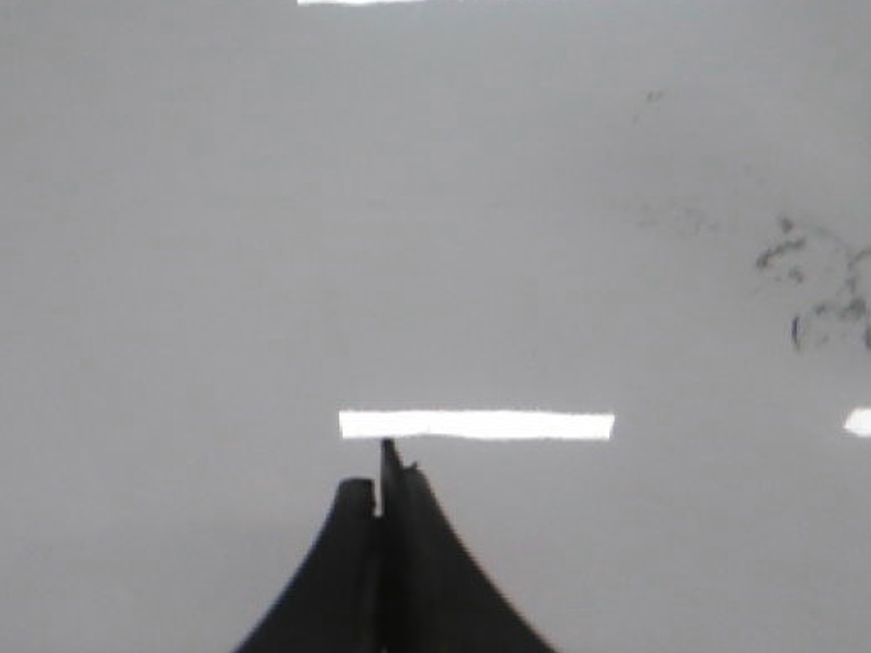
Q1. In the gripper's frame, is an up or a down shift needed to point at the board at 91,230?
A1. Down

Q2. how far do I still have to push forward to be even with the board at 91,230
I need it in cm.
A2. 27.3 cm

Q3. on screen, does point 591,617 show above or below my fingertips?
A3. Below

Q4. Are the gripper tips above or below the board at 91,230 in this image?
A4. Below

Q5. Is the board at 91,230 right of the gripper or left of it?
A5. Left

